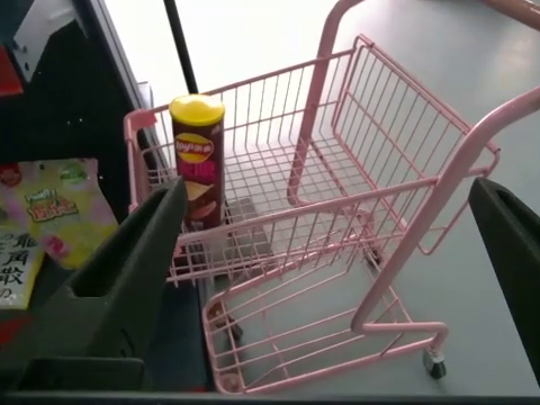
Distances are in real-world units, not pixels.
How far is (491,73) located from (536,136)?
0.629 metres

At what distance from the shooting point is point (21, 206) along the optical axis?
61.7 centimetres

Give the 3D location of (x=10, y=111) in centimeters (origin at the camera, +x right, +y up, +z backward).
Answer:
(-46.2, 16.2, -71.0)

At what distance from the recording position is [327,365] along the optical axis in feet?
3.246

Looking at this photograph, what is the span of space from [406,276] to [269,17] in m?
2.239

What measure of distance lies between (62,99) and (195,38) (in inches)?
81.21

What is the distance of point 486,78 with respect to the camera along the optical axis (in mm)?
2133

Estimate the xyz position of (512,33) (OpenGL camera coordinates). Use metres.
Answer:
(1.647, 1.154, -2.459)

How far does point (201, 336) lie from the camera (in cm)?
98.6

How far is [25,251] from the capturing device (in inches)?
27.57

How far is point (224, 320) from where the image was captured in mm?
1050

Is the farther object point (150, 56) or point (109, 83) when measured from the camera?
point (150, 56)

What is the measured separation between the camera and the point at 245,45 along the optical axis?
8.228ft

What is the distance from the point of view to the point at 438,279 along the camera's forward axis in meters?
1.198

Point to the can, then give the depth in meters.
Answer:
(198, 158), 0.507 meters

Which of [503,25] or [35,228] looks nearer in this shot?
[35,228]

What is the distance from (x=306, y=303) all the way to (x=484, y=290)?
0.568 meters

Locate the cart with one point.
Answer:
(412, 146)

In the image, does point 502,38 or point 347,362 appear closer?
point 347,362
